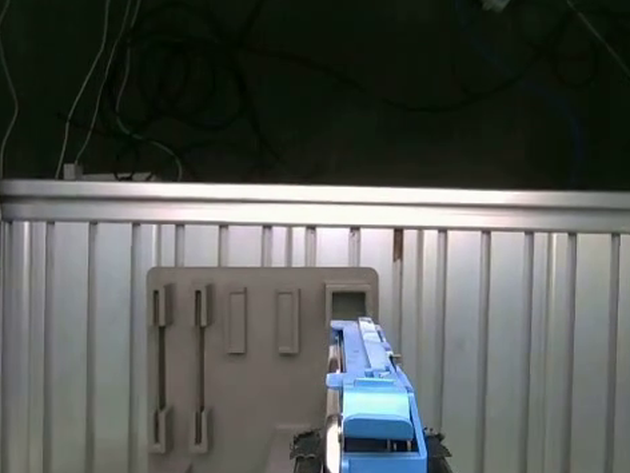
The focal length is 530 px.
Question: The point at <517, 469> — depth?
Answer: I'd estimate 470 millimeters.

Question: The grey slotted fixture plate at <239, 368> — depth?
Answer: I'd estimate 472 millimeters.

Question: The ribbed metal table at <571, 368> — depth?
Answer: I'd estimate 471 millimeters.

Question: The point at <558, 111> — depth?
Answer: I'd estimate 1285 millimeters.

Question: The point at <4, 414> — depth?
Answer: I'd estimate 487 millimeters.

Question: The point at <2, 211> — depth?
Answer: I'd estimate 491 millimeters.

